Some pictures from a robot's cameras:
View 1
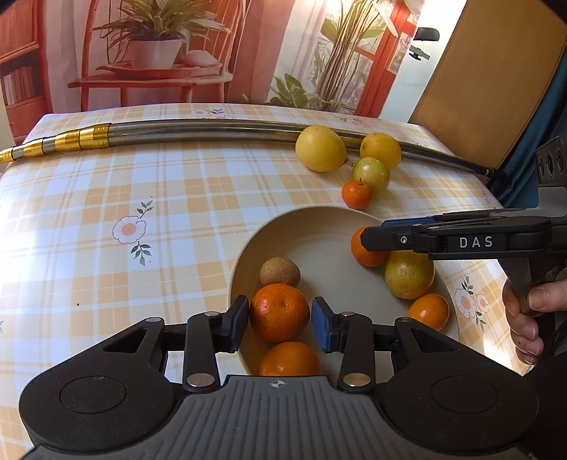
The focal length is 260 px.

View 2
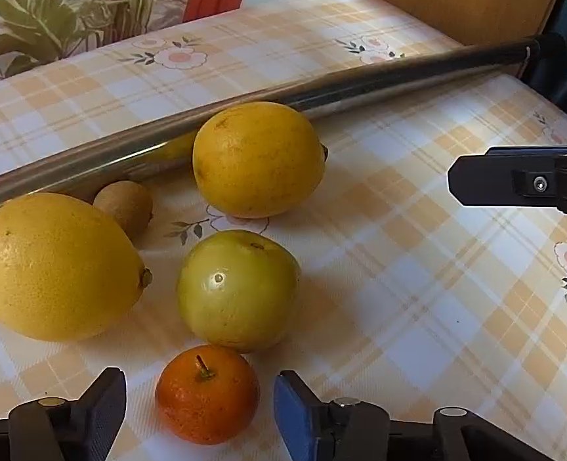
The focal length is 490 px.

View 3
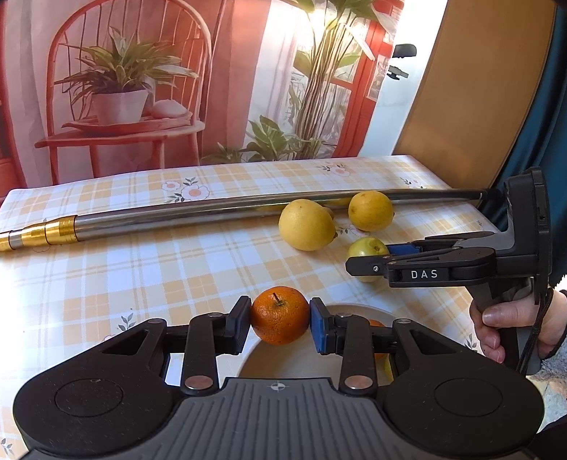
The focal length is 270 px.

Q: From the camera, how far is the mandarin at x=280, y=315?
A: 5.2 inches.
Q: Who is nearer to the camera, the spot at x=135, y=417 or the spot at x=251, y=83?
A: The spot at x=135, y=417.
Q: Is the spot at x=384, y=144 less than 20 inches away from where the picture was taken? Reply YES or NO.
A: NO.
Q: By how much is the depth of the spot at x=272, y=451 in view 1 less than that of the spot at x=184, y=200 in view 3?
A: 11.8 inches.
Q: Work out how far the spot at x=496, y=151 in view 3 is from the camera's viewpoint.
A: 21.7 inches.
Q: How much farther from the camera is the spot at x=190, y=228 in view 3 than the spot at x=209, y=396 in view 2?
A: 5.9 inches.
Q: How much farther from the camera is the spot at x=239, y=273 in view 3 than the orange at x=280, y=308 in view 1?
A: 5.0 inches.
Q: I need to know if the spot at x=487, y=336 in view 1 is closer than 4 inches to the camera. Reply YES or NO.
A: NO.
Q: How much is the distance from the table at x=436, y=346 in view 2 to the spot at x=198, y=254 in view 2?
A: 4.8 inches.
